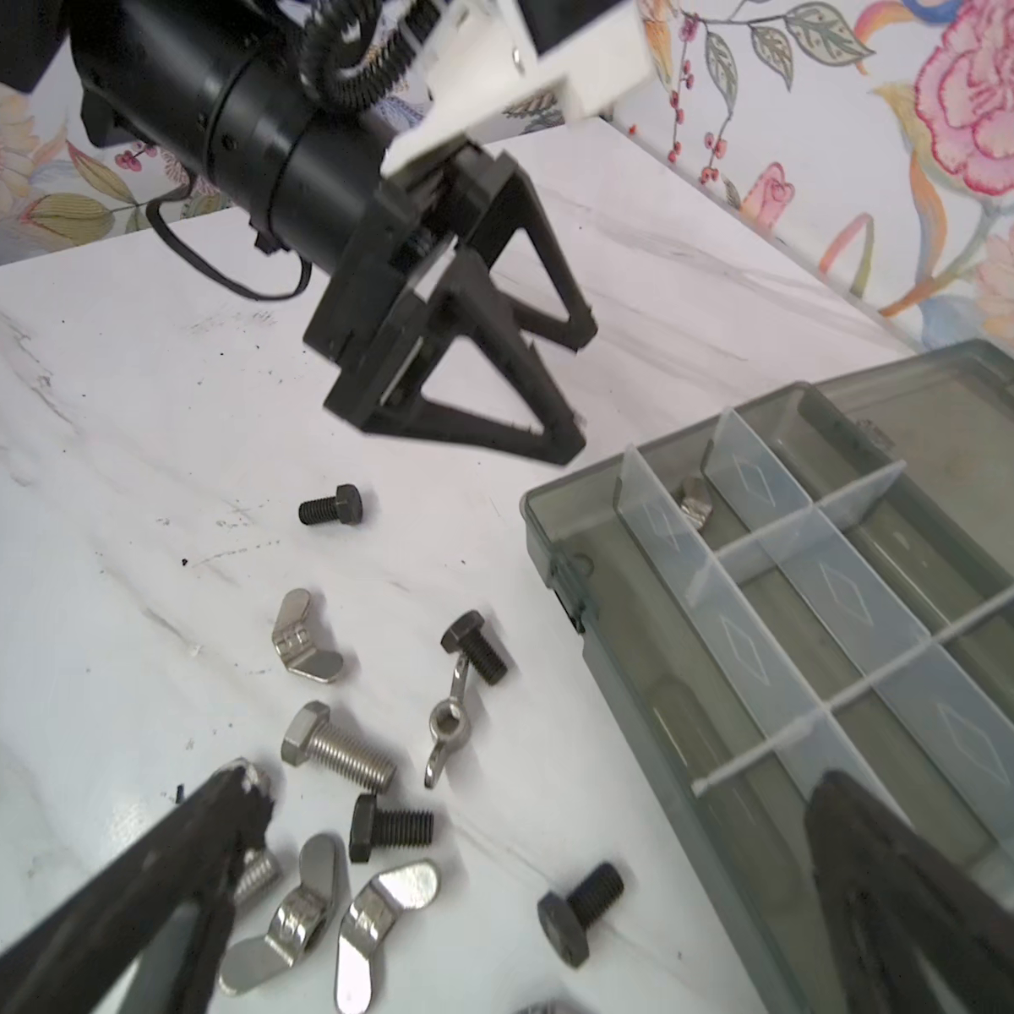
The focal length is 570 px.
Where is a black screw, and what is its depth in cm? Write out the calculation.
Location: (570, 917)
Opposite edges: (547, 938), (616, 900)
Span in pixels = sqrt((616 - 547)^2 + (938 - 900)^2) = 79 px
True span: about 3.1 cm
Distance from the camera = focal length * true span / span in pixels = 570 * 3.1 / 79 = 22.4 cm
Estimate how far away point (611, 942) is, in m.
0.23
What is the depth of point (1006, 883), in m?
0.21
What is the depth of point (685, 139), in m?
0.63
